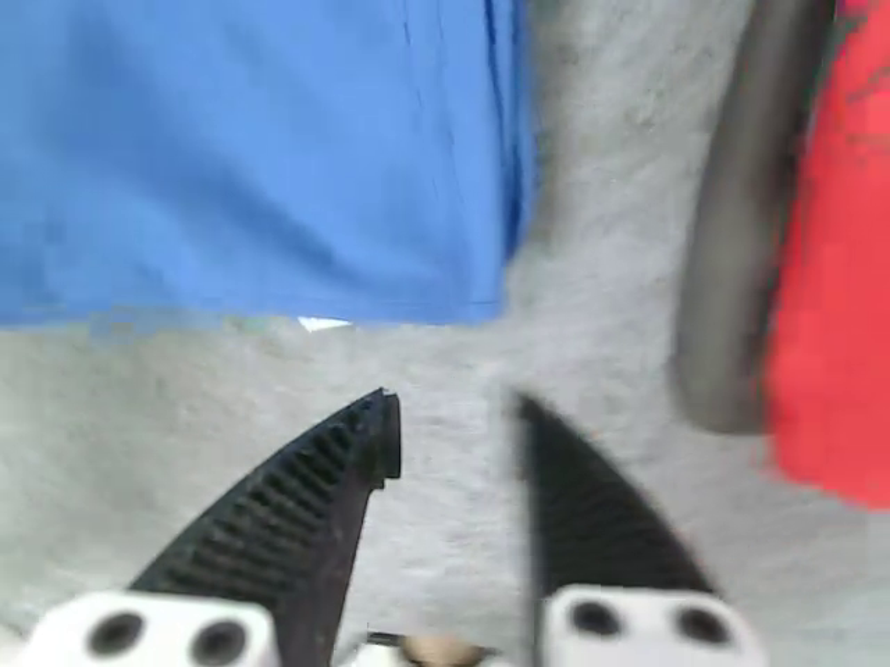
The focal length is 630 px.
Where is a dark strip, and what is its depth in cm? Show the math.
Location: (737, 250)
Endpoints: (697, 202), (786, 218)
Span in pixels = √((786 - 697)² + (218 - 202)²) = 90 px
Actual span ≈ 2.3 cm
Depth = focal length × actual span / span in pixels = 630 × 2.3 / 90 = 16.1 cm
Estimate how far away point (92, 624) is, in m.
0.072
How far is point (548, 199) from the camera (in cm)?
18.2
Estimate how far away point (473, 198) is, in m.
0.165
